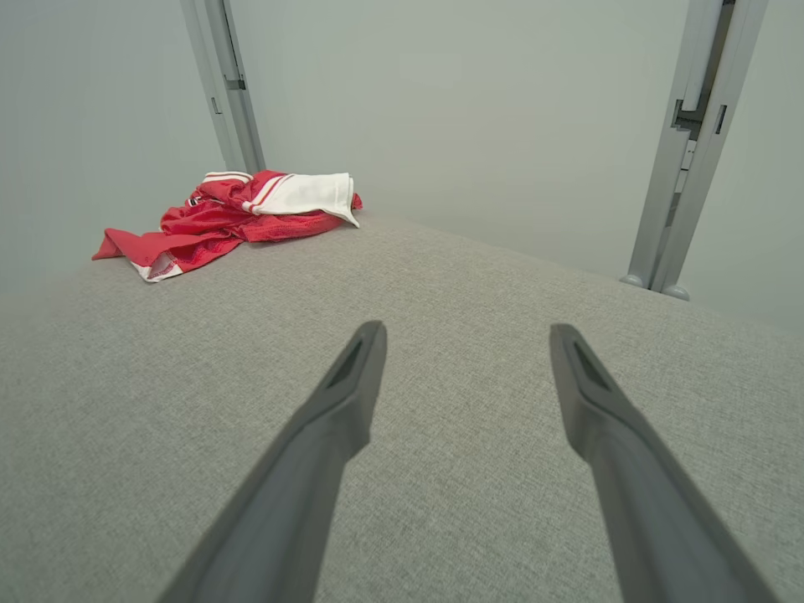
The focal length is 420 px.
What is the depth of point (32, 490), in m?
0.221
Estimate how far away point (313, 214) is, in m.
0.483
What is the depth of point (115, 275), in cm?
41.5
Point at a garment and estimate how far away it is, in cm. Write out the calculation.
Location: (272, 206)
Edge pixels: (97, 251), (351, 181)
Size in pixels = √((351 - 97)² + (251 - 181)²) = 263 px
Actual size ≈ 30.7 cm
Distance from the camera = focal length × actual size / size in pixels = 420 × 30.7 / 263 = 49.0 cm
